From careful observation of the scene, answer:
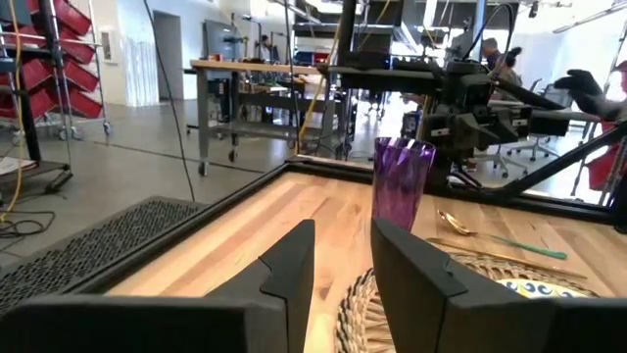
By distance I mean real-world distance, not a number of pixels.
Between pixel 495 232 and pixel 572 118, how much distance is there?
21.62 inches

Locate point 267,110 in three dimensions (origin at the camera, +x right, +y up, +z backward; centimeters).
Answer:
(-56.3, 81.3, -371.6)

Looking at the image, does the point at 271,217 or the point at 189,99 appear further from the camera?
the point at 189,99

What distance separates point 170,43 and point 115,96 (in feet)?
4.379

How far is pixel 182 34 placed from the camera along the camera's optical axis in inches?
217.31

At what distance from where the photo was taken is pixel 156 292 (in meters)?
0.354

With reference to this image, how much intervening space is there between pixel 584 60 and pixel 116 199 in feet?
15.975

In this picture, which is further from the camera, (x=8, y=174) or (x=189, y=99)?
(x=189, y=99)

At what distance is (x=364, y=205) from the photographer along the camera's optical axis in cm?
64.7

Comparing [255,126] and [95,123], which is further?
[95,123]

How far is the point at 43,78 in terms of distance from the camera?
3.288 metres

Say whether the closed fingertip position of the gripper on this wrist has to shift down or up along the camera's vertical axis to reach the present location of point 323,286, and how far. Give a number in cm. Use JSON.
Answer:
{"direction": "down", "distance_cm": 11.2}

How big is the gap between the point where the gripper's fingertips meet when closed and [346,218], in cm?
47.8

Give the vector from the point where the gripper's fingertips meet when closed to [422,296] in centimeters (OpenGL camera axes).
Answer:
(1.3, -0.6, 4.2)

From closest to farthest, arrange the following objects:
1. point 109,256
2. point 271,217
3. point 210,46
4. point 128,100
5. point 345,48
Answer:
point 271,217
point 109,256
point 345,48
point 210,46
point 128,100

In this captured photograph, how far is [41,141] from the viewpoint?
3.480m

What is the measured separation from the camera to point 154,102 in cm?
585.8

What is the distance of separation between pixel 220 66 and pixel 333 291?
2.579 m

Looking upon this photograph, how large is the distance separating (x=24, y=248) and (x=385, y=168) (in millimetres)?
2053

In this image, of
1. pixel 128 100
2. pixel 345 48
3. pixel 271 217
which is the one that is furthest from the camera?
pixel 128 100

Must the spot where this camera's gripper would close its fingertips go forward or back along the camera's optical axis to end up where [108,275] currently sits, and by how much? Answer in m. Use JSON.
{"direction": "forward", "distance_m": 0.246}

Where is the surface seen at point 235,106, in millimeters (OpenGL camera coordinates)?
(-884, 806, -3483)

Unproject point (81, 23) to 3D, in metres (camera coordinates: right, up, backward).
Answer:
(-2.711, 1.813, -3.633)

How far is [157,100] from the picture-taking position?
5.890 meters

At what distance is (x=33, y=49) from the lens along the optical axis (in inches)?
117.94

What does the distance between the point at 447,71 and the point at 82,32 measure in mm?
4498

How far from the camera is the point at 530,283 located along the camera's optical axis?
38.1cm
